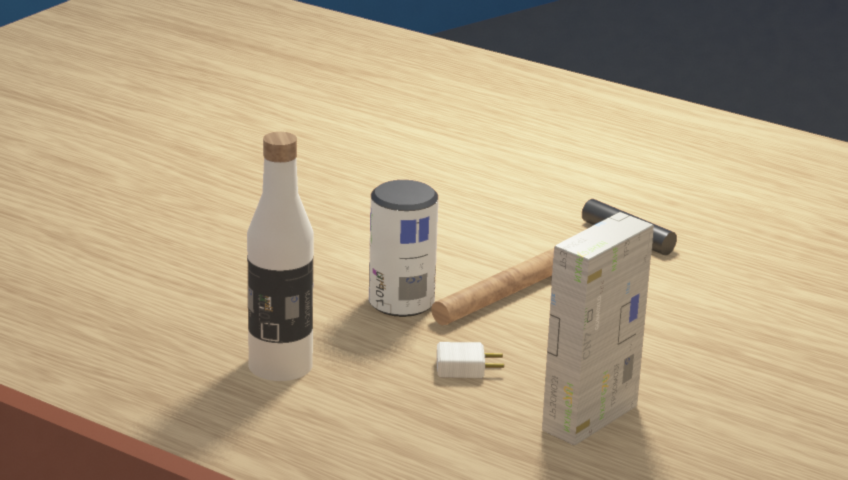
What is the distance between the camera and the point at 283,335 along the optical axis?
5.878 ft

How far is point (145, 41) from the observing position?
101.88 inches

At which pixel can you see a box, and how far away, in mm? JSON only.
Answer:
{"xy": [596, 326], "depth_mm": 1690}

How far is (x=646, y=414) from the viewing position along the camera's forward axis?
5.838 ft

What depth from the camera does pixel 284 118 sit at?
2.369 m

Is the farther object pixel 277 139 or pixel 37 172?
pixel 37 172

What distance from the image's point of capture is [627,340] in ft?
5.705

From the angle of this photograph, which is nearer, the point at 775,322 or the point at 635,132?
the point at 775,322

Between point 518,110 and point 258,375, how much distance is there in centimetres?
71.4

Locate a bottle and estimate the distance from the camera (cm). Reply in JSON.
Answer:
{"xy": [280, 269], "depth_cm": 176.1}

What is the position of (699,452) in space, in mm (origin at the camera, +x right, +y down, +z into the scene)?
(242, 187, 1725)

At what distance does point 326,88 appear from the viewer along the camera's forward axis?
8.069 feet

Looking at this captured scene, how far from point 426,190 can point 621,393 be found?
294mm

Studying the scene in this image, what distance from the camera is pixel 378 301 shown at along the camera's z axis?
6.327 ft

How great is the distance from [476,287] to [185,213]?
0.370 meters

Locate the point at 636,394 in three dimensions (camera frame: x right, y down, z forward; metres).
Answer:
(0.193, 0.140, 1.783)

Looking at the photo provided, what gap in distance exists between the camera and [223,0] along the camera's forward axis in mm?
2740

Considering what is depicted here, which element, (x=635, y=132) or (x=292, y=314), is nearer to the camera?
(x=292, y=314)

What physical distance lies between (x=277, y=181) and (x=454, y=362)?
24.2 cm
